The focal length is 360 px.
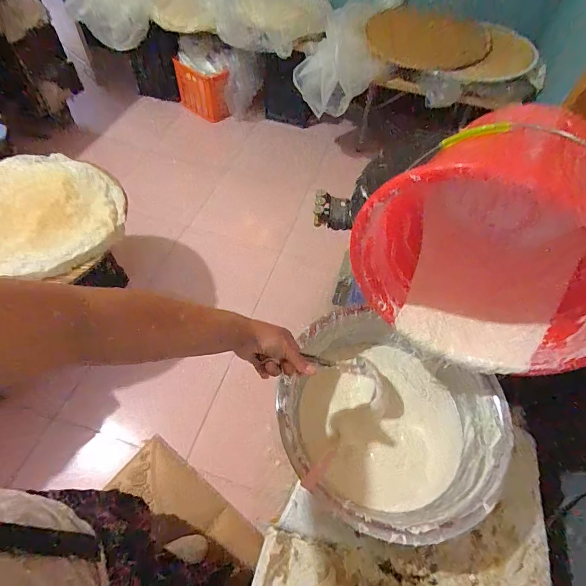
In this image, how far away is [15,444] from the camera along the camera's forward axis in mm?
1155

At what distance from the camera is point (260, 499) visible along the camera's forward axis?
3.779 ft

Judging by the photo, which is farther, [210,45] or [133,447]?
[210,45]

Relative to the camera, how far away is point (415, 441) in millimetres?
711

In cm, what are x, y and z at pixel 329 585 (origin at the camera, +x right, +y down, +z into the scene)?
(6.2, 49.5, 61.3)

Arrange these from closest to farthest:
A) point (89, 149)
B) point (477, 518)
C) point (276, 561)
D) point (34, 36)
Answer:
1. point (477, 518)
2. point (276, 561)
3. point (34, 36)
4. point (89, 149)

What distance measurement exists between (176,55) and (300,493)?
2312 mm

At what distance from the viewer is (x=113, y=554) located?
22.25 inches

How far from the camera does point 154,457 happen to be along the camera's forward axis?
1.23 m

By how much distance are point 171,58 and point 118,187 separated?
50.60 inches

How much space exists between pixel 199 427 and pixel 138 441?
208 mm

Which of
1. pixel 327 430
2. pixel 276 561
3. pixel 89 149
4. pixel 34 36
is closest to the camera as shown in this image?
pixel 276 561

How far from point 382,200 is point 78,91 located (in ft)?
7.72

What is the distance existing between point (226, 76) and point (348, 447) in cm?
203.6

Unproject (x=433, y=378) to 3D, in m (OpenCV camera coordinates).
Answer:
(0.306, 0.185, 0.786)

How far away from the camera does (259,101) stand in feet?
6.57

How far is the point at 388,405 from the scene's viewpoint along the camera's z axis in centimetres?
74.2

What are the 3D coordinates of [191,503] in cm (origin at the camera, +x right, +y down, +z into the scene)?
(-32.2, 66.9, 114.7)

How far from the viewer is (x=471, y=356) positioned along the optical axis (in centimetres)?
61.3

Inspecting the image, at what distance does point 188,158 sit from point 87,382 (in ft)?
4.72

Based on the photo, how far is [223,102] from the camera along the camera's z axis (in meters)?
2.23

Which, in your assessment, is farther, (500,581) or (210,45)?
(210,45)
